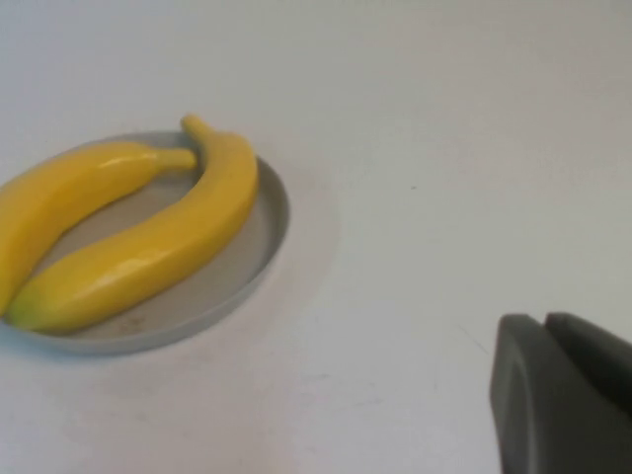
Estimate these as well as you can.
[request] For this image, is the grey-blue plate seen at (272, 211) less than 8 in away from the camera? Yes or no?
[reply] No.
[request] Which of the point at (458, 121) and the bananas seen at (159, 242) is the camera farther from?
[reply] The point at (458, 121).
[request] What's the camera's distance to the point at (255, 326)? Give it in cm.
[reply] 33.1 cm.
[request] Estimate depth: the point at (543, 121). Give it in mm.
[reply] 494 mm.
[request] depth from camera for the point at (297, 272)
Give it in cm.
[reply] 36.2 cm.
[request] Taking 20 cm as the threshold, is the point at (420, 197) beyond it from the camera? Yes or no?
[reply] Yes.
